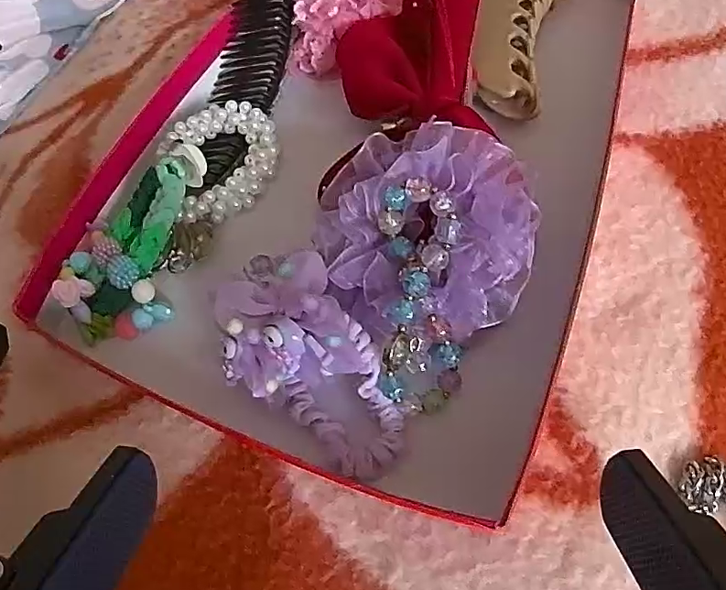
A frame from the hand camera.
* **the spot at (416, 532) depth estimate:** 16.5 centimeters
* **the spot at (603, 380) depth estimate:** 17.8 centimeters
* **the spot at (308, 387) z distance from camera:** 18.9 centimeters
* **the spot at (537, 389) distance from viewpoint:** 17.2 centimeters
* **the spot at (142, 304) or the spot at (340, 372) in front:** the spot at (340, 372)
* **the spot at (308, 387) → the spot at (416, 532) length:** 6.0 centimeters
